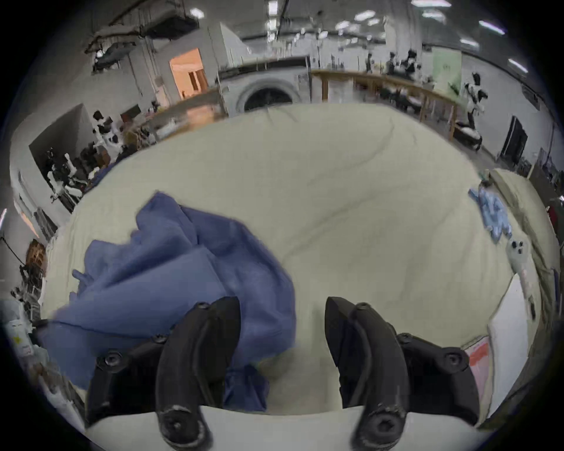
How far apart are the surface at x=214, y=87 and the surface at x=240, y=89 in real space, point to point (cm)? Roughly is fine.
About 21 centimeters.
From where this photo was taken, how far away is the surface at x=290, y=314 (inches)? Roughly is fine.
About 5 inches.
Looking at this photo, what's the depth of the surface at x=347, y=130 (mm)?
About 370 millimeters.
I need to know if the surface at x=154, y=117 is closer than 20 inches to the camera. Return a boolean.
False
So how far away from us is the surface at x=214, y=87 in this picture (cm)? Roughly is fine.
About 84 centimeters.
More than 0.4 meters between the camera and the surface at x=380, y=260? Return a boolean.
False
